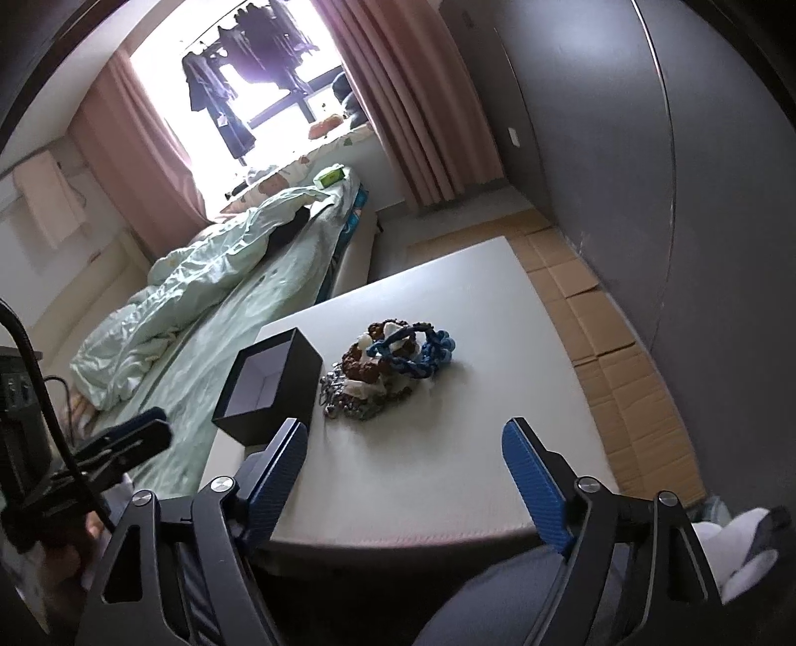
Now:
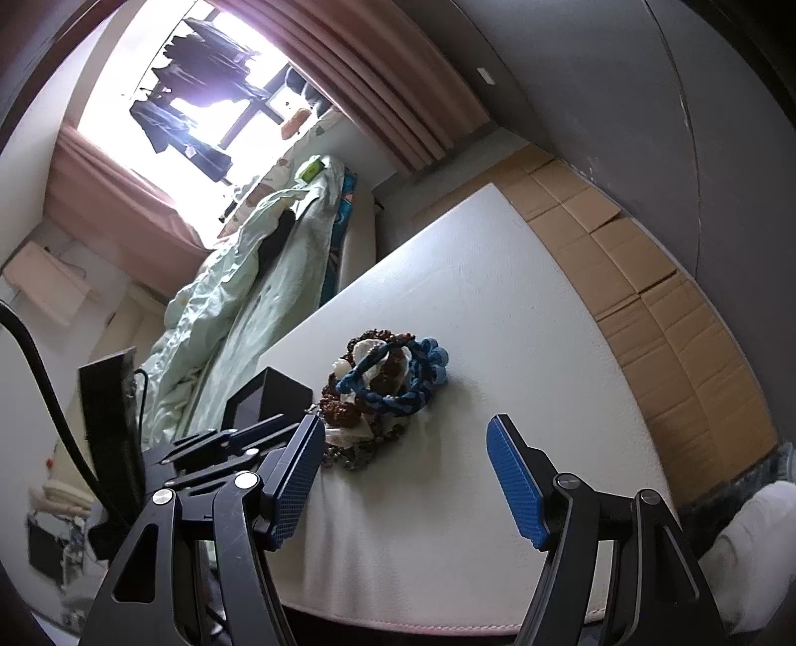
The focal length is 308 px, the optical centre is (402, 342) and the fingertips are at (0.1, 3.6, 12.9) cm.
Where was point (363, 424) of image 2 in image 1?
[380, 382]
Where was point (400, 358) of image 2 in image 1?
[415, 341]
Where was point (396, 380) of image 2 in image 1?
[411, 356]
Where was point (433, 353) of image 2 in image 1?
[445, 340]
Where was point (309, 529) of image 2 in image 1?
[307, 468]
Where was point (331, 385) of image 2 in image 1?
[353, 351]
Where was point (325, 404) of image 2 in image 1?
[349, 363]
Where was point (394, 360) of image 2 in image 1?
[412, 341]
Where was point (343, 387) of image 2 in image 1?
[371, 351]
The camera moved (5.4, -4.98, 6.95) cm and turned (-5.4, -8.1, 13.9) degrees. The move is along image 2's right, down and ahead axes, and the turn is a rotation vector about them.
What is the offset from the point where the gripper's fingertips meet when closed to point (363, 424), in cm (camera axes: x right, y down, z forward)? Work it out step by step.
Same point in image 1: (380, 382)
Lens distortion: small
With the camera's turn undone = (380, 382) rotated by (5.4, 8.1, -13.9) degrees = (430, 352)
Disparity in y = 352 - 424 = -72 px
Pixels from centre = 352 - 342 = 10 px
Depth = (focal length · move down - pixels from centre · move ahead) / disparity = (308 · (-4.98) - 10 · 6.95) / (-72) = (-1533.84 - 69.5) / (-72) = -1603.34 / (-72) = 22.3 cm
Right of the camera ≈ -2.8 cm
Down from the camera ≈ 6.1 cm
Offset = (right, down, depth) - fingertips = (-2.8, 6.1, 22.3) - (0.1, 3.6, 12.9) = (-2.9, 2.5, 9.4) cm
Between the fingers? no
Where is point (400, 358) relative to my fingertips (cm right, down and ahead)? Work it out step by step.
Same point in image 1: (415, 341)
Lens distortion: small
With the camera's turn undone = (415, 341) rotated by (5.4, 8.1, -13.9) degrees = (455, 303)
Disparity in x = 455 - 400 = 55 px
Pixels from centre = 455 - 402 = 53 px
Depth = (focal length · move right - pixels from centre · move ahead) / disparity = (308 · 5.4 - 53 · 6.95) / 55 = (1663.2 - 368.35) / 55 = 1294.85 / 55 = 23.5 cm
Right of the camera = (x - centre x) · depth / focal length = (400 - 402) · 23.5 / 308 = -0.2 cm
Down from the camera = (y - centre y) · depth / focal length = (358 - 342) · 23.5 / 308 = 1.2 cm
Offset = (right, down, depth) - fingertips = (-0.2, 1.2, 23.5) - (0.1, 3.6, 12.9) = (-0.3, -2.4, 10.6) cm
Between the fingers? no
